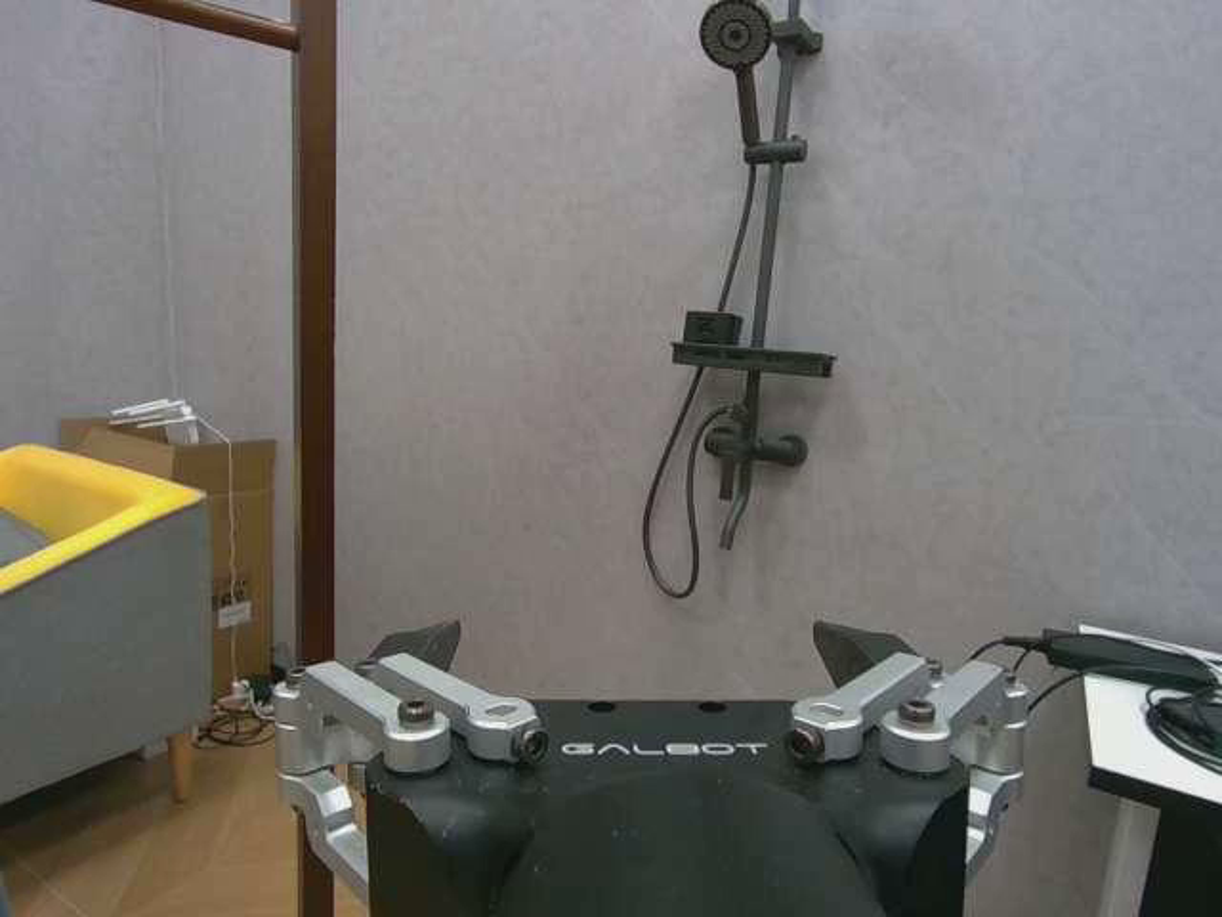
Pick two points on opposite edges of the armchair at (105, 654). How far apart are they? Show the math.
Real size ≈ 62.2 cm
Edge pixels: (105, 463), (105, 761)
Size in the image = 761 − 463 = 298 px
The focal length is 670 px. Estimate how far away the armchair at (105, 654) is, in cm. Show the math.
Distance from the camera = focal length × real size ÷ size in the image = 670 × 62.2 ÷ 298 = 139.8 cm
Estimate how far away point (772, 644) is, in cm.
123.7
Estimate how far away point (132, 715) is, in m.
1.354
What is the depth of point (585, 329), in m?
1.378
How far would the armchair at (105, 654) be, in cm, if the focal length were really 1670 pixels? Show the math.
Distance from the camera = focal length × real size ÷ size in the image = 1670 × 62.2 ÷ 298 = 348.6 cm
